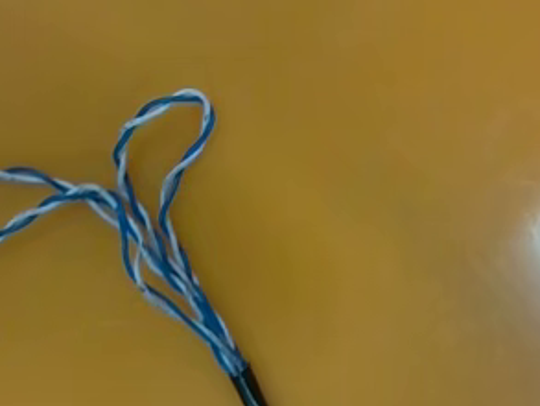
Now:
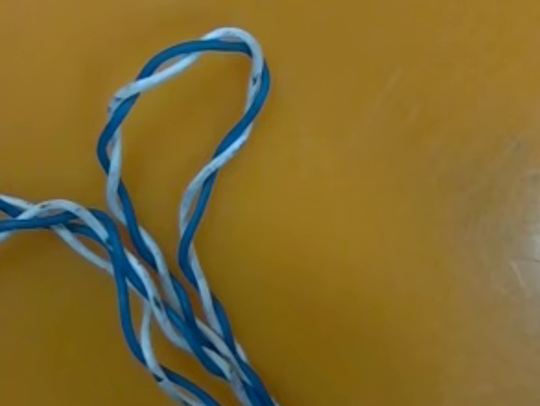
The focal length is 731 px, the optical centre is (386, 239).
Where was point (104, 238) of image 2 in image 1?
[114, 207]
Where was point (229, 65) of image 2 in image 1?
[189, 110]
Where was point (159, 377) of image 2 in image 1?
[143, 289]
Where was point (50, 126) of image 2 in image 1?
[86, 140]
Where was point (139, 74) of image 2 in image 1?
[137, 113]
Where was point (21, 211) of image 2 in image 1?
[67, 189]
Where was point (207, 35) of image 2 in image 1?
[176, 93]
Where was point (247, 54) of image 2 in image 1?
[201, 103]
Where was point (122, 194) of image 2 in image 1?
[127, 181]
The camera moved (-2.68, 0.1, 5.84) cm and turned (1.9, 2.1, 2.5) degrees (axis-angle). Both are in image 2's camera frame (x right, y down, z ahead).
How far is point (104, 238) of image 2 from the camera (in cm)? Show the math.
In image 1: (114, 207)
Lens distortion: small
Corrected for the turn = (114, 207) rotated by (-1.9, -2.1, -2.5) degrees = (83, 244)
Disparity in x = 83 − 104 = -21 px
Pixels from centre = 83 − 386 = -303 px
Depth = (focal length × move right − pixels from centre × move ahead) ÷ disparity = (731 × (-2.68) − (-303) × 5.84) ÷ (-21) = (-1959.08 − (-1769.52)) ÷ (-21) = -189.56 ÷ (-21) = 9.0 cm
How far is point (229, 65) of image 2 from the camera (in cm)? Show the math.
In image 1: (189, 110)
Lens distortion: small
Corrected for the turn = (189, 110) rotated by (-1.9, -2.1, -2.5) degrees = (156, 143)
Disparity in y = 143 − 65 = 78 px
Pixels from centre = 143 − 239 = -96 px
Depth = (focal length × move down − pixels from centre × move ahead) ÷ disparity = (731 × 0.1 − (-96) × 5.84) ÷ 78 = (73.1 − (-560.64)) ÷ 78 = 633.74 ÷ 78 = 8.1 cm
